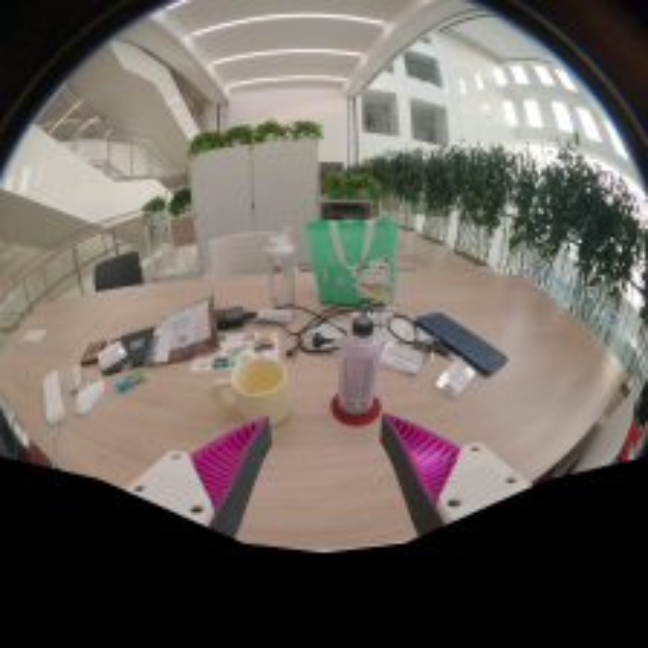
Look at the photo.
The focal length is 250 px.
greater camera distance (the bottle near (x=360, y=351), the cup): The cup
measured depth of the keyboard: 572 mm
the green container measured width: 244 mm
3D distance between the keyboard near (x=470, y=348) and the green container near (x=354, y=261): 405 mm
